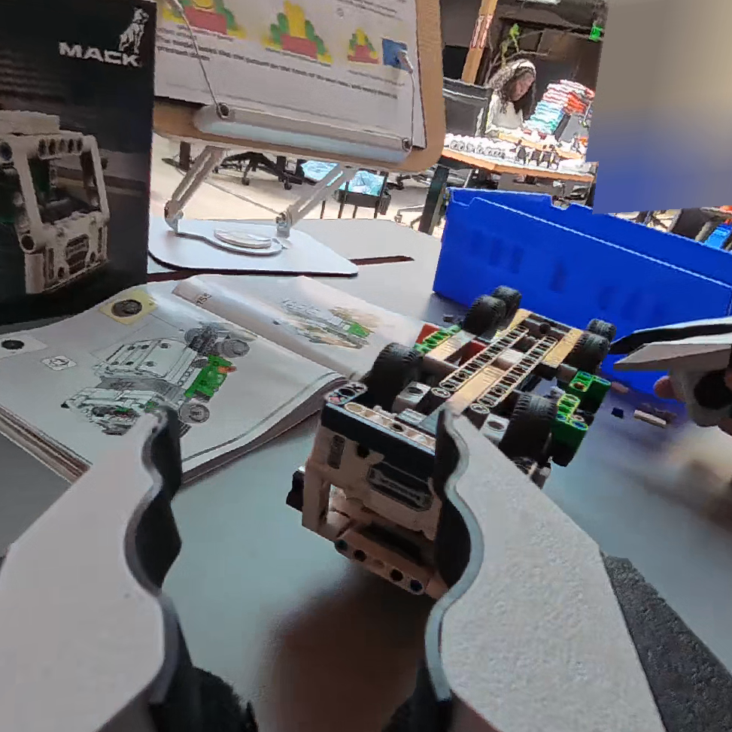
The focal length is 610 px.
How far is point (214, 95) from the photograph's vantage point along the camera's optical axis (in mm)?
496

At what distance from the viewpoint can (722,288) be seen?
50.5cm

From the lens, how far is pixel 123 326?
1.326 ft

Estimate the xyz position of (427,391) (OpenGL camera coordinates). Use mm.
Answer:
(21, -13, -233)

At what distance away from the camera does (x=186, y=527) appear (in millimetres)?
255

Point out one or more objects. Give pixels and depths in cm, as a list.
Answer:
- lego truck (396, 456): 19.4 cm

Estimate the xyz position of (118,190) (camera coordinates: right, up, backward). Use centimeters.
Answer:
(-17.2, 11.2, -42.9)

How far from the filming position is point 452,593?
0.082 m

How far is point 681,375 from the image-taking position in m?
0.421

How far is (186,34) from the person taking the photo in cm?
51.0

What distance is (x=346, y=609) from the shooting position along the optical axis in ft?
0.767
